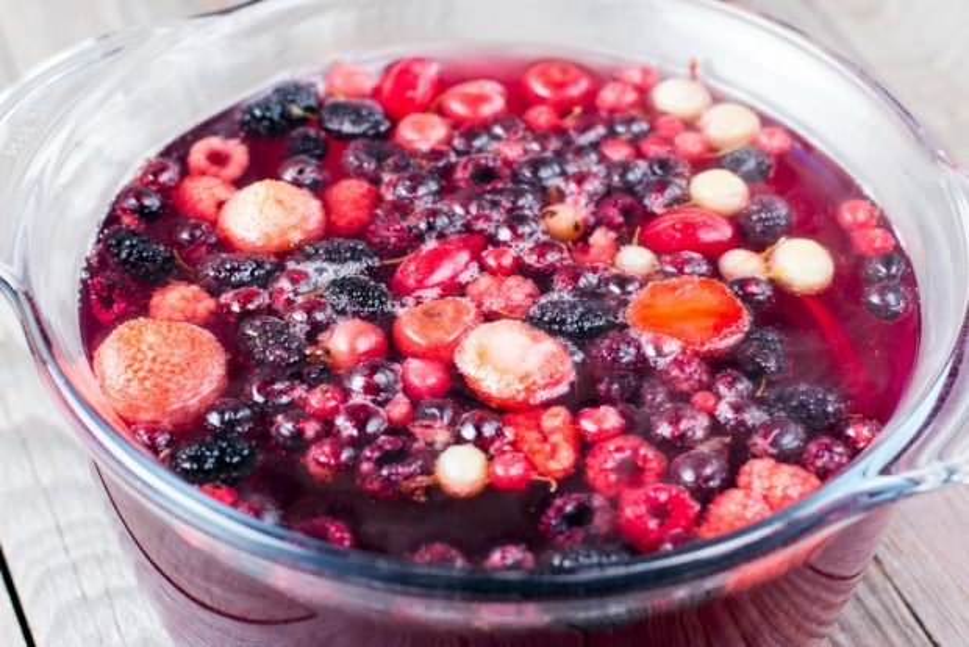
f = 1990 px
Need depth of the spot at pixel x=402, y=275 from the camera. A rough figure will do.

Roughly 46 cm.

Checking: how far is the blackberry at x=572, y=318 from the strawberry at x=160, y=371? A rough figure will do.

I'd say 9 cm.

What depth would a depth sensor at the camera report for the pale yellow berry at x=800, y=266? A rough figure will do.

47 cm or so.

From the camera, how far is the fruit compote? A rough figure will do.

It's roughly 46 cm from the lens.

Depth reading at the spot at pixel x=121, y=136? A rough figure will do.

51 cm, roughly.

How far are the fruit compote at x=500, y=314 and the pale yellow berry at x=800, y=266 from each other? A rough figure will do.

Close to 7 cm.

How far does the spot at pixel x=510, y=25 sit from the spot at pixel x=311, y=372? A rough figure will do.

About 16 cm, straight-line.

